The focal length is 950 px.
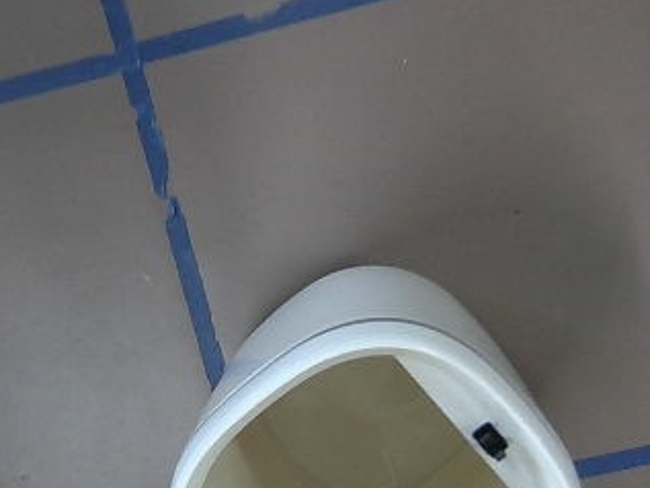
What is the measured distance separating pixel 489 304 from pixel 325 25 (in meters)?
0.145

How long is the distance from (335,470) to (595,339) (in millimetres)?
137

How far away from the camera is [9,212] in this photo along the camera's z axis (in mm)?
435

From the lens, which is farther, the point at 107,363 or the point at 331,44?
the point at 107,363

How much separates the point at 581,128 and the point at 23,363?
0.918 ft

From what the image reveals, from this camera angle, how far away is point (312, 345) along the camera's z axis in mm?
303

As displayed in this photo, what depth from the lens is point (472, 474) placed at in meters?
0.424

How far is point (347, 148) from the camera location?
424mm

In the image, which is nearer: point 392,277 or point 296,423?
point 392,277

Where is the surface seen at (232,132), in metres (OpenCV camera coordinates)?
(-0.041, -0.050, 0.424)

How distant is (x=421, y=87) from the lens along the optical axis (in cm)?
41.8

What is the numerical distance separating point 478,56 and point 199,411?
208 millimetres

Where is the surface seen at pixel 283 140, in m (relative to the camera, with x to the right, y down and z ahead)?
(-0.018, -0.046, 0.424)

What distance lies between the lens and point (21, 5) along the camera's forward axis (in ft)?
1.360

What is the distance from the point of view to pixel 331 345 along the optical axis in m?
0.301

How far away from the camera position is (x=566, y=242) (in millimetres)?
429

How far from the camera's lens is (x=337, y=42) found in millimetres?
415

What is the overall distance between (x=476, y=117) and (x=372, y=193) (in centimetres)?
5.7

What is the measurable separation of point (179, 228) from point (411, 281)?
11.0 centimetres

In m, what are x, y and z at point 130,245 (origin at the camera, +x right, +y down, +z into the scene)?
(-0.090, 0.001, 0.436)

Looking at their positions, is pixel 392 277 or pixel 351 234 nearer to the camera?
pixel 392 277
